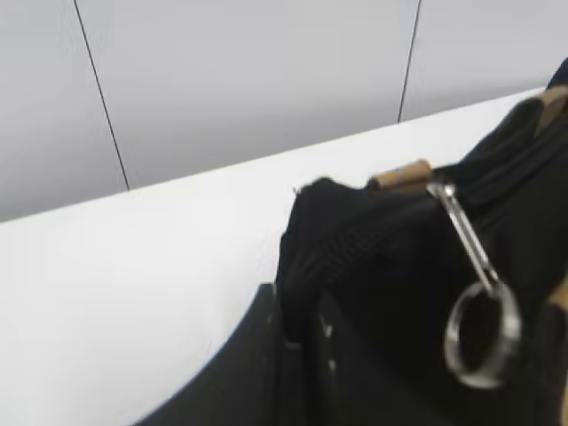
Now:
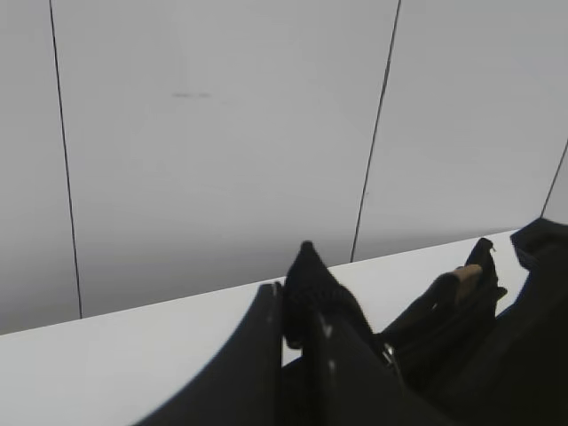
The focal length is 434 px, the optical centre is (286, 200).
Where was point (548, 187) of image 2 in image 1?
out of view
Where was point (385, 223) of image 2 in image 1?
[437, 78]
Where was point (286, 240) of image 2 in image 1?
[327, 103]
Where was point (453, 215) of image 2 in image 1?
[516, 64]
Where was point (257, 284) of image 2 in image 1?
[299, 149]
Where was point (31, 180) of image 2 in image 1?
[51, 47]
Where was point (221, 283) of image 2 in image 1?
[262, 153]
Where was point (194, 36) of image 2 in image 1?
out of view
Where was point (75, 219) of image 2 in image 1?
[105, 90]
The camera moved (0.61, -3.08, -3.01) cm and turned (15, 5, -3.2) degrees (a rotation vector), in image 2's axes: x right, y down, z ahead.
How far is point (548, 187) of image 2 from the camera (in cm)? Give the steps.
Match in image 1: out of view, so can't triangulate
Estimated depth ≈ 83.6 cm
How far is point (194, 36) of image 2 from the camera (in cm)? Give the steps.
Match in image 1: out of view, so can't triangulate
Estimated depth ≈ 51.3 cm
